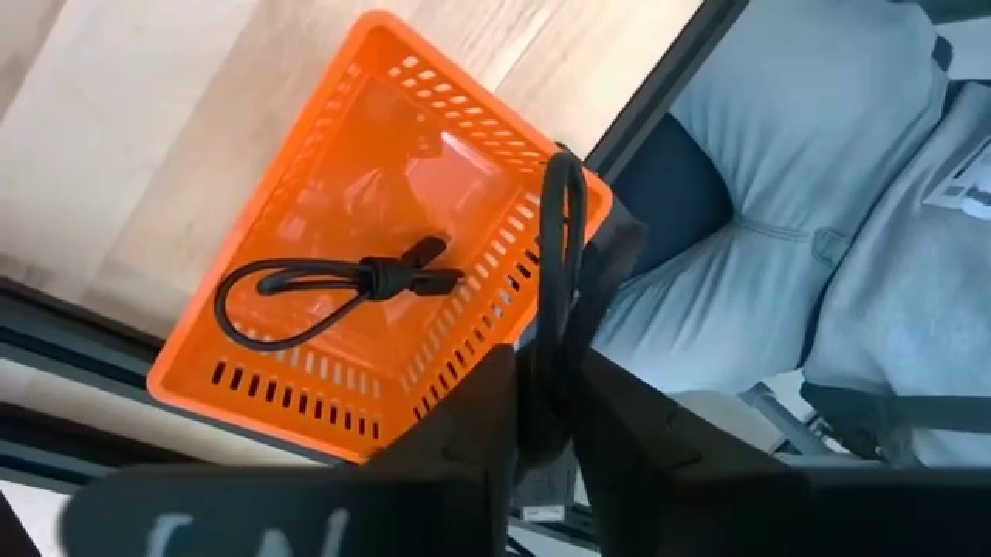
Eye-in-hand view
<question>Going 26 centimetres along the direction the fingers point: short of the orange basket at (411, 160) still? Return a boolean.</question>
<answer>false</answer>
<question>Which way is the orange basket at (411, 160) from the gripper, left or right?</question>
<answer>left</answer>
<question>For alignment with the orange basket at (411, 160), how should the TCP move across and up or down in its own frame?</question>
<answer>left: 5.1 centimetres, up: 3.1 centimetres</answer>
